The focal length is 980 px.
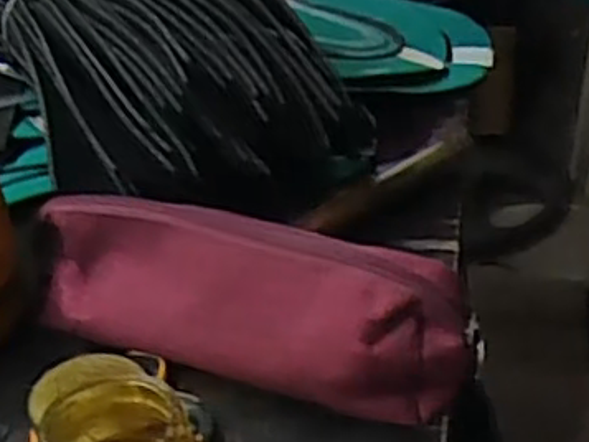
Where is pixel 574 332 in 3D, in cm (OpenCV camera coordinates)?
(43.7, 17.4, 152.7)

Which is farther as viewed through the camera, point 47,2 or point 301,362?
point 47,2

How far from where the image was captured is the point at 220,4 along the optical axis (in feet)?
1.851

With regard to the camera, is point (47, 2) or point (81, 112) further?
point (47, 2)

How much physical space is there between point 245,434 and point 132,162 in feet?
0.547

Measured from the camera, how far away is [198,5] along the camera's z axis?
1.843 feet

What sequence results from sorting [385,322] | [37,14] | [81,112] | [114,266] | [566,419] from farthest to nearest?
[566,419]
[37,14]
[81,112]
[114,266]
[385,322]

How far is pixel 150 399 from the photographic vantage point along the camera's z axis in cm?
35.4

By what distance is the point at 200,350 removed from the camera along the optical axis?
1.488 feet

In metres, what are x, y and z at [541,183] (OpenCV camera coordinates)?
(0.465, -0.070, 1.843)

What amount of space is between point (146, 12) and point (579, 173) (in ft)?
4.690

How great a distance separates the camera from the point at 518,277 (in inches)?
64.42

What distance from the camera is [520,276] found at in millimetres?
1637

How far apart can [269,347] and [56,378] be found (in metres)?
0.098

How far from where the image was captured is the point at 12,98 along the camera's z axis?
0.635 m

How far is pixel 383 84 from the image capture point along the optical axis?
68.7 centimetres

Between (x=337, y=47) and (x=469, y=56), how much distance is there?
9.9 centimetres

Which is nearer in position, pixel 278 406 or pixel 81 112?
pixel 278 406

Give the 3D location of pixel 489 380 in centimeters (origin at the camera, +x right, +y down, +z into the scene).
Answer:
(29.3, 24.0, 147.5)

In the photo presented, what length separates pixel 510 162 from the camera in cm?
183.1

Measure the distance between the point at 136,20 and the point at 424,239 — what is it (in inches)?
8.28

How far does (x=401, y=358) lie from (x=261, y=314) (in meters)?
0.065

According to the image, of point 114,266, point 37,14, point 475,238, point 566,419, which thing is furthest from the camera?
point 475,238
